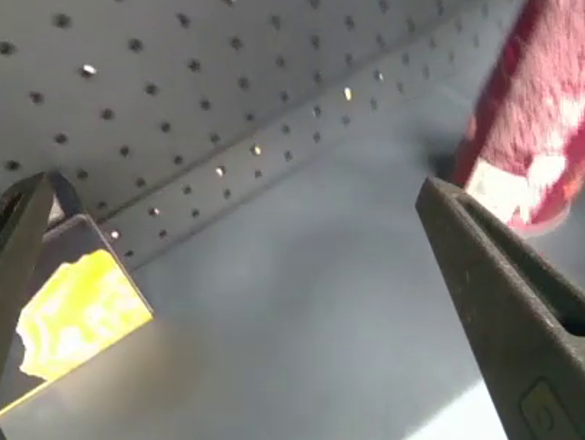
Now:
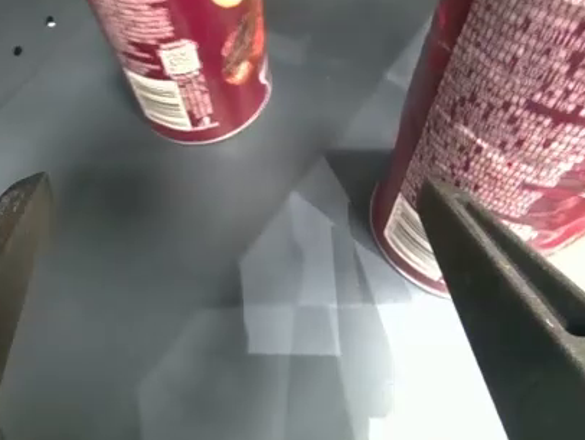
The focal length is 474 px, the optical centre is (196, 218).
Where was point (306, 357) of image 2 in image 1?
out of view
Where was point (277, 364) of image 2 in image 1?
hidden
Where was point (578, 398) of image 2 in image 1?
on the gripper
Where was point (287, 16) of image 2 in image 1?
hidden
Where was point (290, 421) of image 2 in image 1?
out of view
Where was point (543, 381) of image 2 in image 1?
on the gripper
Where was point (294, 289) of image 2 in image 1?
out of view
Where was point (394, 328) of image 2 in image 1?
out of view
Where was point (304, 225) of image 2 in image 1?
out of view
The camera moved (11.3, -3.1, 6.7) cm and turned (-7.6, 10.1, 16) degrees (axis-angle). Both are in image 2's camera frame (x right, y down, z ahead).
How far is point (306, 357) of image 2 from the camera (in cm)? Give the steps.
Same point in image 1: out of view, so can't triangulate
Estimated depth ≈ 17.4 cm
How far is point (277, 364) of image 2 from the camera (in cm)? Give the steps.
Same point in image 1: hidden, so can't triangulate
Estimated depth ≈ 17.4 cm
